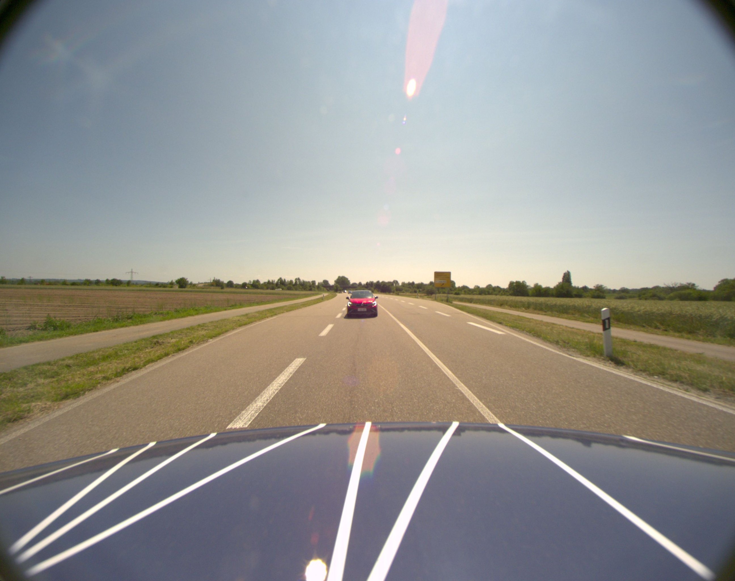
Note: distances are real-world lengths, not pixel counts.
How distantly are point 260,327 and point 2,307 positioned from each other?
30.6m

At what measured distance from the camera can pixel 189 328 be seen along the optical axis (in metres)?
12.0

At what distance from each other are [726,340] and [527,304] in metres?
17.4

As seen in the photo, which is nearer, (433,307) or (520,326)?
(520,326)

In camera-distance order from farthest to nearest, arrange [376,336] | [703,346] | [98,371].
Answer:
1. [703,346]
2. [376,336]
3. [98,371]

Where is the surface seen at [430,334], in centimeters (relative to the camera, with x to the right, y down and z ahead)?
(224, 150, 947)

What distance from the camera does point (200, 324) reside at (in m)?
13.3

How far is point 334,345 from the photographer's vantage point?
7.99 metres

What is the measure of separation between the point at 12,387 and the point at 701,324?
22.8 metres

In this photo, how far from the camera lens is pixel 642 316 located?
14.7 meters

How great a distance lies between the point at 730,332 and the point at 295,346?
676 inches

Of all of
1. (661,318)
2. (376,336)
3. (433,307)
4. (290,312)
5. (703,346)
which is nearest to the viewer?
(376,336)

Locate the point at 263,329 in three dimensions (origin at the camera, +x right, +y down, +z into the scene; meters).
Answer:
(-4.73, 1.63, 11.56)

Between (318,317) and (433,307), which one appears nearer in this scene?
(318,317)

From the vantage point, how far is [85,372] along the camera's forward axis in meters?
5.84

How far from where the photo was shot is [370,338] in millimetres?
8964

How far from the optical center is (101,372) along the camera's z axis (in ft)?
19.2

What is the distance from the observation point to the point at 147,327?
40.6 feet

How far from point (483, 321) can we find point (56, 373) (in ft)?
46.7

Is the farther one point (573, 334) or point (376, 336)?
point (573, 334)

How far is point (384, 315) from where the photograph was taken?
16.3m

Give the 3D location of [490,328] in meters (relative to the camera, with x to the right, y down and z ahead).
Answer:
(4.92, 1.43, 10.45)

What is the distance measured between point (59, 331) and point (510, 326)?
1795 centimetres
